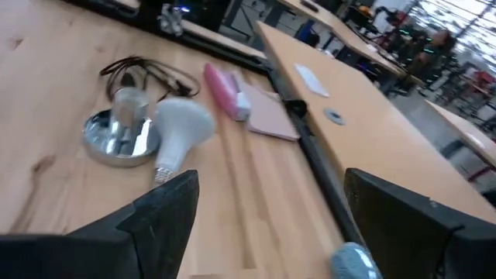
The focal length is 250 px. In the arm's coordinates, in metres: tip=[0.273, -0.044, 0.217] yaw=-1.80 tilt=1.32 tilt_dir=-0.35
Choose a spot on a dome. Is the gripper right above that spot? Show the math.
Dome: at (122, 141)
Spot straight below the gripper: below the image
Gap right in the image ≈ -0.108 m
Gap up in the image ≈ 0.195 m
Image right, in the arm's axes = (cos(yaw), sin(yaw)) = (cos(-1.80), sin(-1.80)) = (-0.227, -0.974)
Image up, in the arm's axes = (-sin(yaw), cos(yaw)) = (0.974, -0.227)
Move = gap right · image right + gap up · image up = -0.108 · (-0.227, -0.974) + 0.195 · (0.974, -0.227) = (0.214, 0.061) m
New position = tip + move = (0.273, -0.044) + (0.214, 0.061) = (0.487, 0.017) m
Length of the move = √(0.214² + 0.061²) = 0.223 m
Lined up (within 0.02 m)? 0.223 ≥ 0.02, so no
